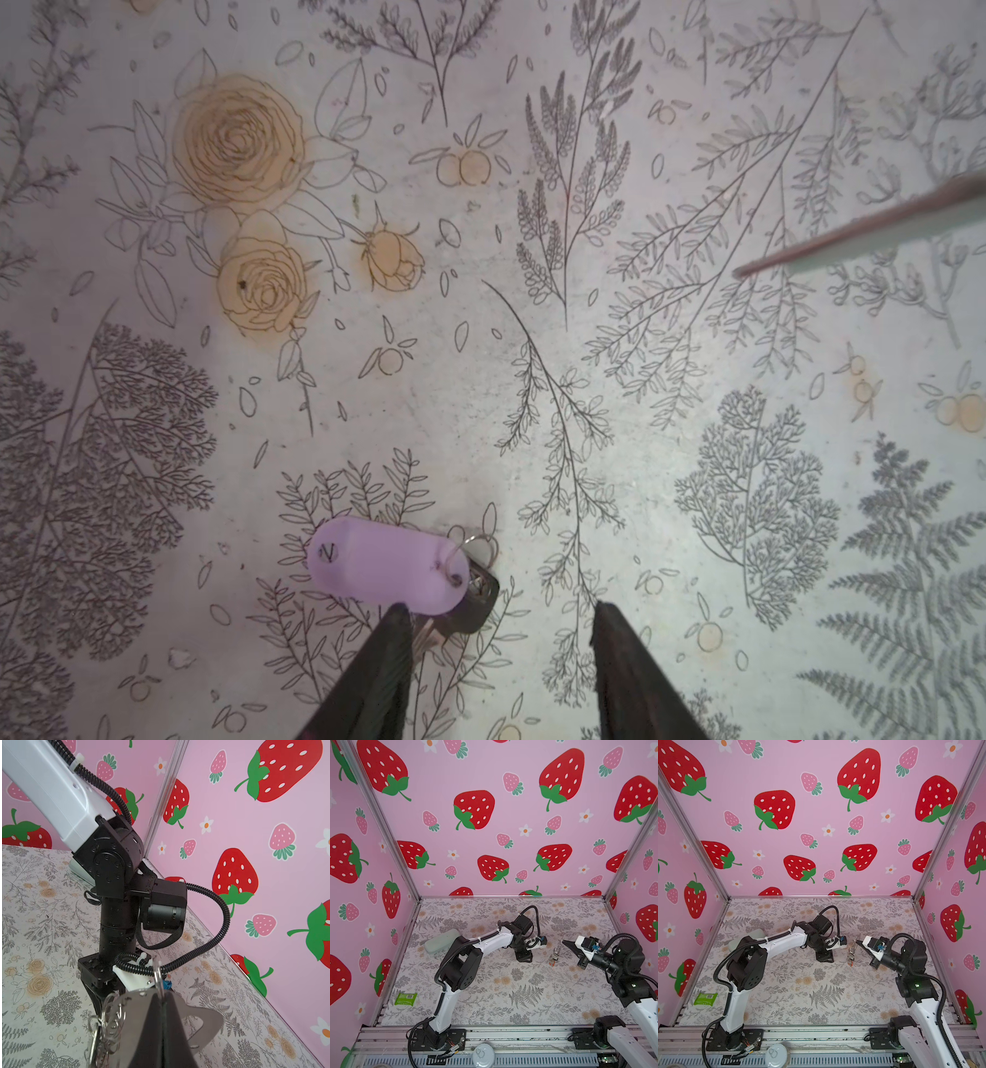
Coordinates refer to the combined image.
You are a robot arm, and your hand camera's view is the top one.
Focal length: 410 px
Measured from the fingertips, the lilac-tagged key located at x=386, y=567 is 4.9 centimeters away.
